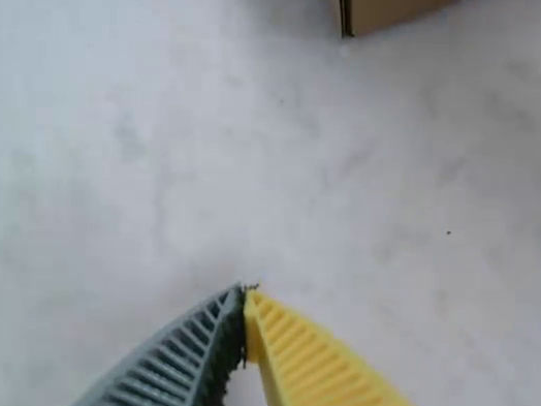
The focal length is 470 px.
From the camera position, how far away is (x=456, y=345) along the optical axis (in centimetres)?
14.3

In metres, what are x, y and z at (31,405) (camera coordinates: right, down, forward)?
(-0.085, 0.072, 0.166)

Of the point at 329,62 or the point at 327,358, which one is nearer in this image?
the point at 327,358

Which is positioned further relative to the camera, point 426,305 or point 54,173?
point 54,173

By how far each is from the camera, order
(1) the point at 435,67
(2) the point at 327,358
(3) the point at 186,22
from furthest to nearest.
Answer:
(3) the point at 186,22 → (1) the point at 435,67 → (2) the point at 327,358

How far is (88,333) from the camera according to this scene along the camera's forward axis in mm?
169

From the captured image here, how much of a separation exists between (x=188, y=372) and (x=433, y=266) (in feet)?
0.29

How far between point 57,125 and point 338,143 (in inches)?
4.72

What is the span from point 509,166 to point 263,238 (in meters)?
0.09

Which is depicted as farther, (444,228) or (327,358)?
(444,228)

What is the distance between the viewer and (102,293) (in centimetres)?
17.3

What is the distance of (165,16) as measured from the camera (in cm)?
20.4

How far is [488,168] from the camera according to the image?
15.6cm

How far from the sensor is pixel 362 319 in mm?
151

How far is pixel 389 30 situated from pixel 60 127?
140 millimetres

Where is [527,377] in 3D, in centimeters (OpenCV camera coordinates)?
(7.5, 5.1, 13.7)

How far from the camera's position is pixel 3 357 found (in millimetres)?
174

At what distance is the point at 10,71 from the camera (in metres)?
0.21

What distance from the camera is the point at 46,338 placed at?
172mm

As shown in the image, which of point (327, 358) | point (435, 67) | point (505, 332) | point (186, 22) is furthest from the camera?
point (186, 22)

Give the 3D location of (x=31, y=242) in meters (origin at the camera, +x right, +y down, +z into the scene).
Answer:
(-0.095, 0.016, 0.185)

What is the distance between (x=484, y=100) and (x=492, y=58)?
0.056 feet

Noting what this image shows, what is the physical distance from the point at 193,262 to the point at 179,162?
0.133ft
